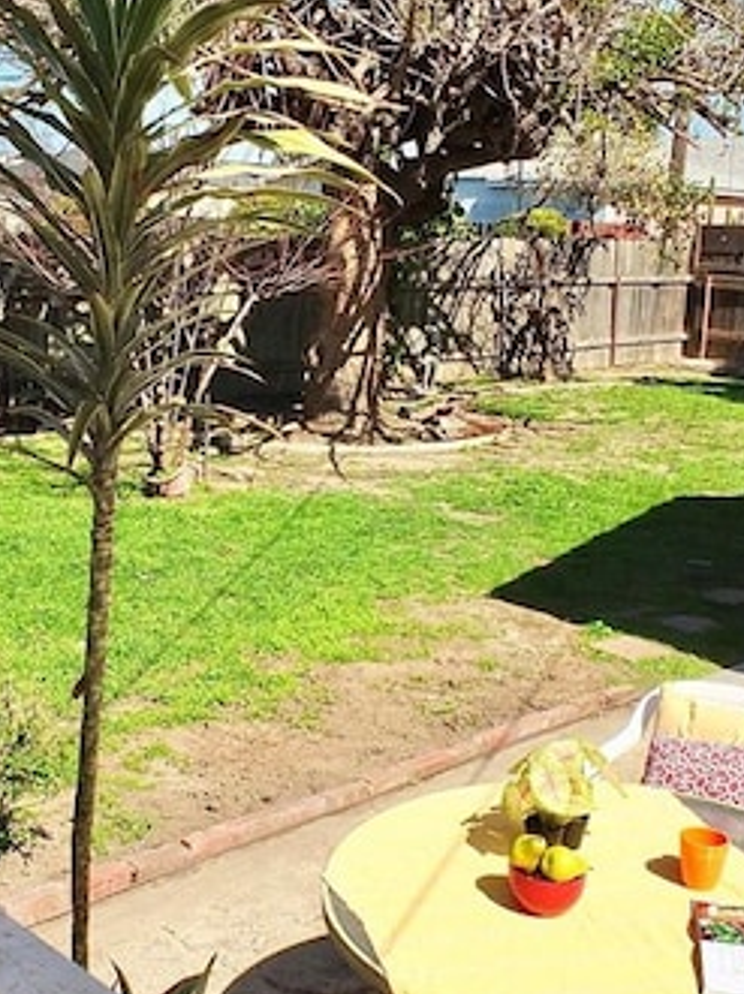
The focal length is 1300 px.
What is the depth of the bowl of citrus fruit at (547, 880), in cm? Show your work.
Opposite edges: (540, 834), (540, 918)
Real size ≈ 19.3 cm
Size in pixels = 918 - 834 = 84 px
Depth = focal length · real size / size in pixels = 1300 · 19.3 / 84 = 298.7 cm
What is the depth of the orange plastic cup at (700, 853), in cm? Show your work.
Opposite edges: (703, 824), (703, 891)
Real size ≈ 16.5 cm
Size in pixels = 891 - 824 = 67 px
Depth = focal length · real size / size in pixels = 1300 · 16.5 / 67 = 320.1 cm
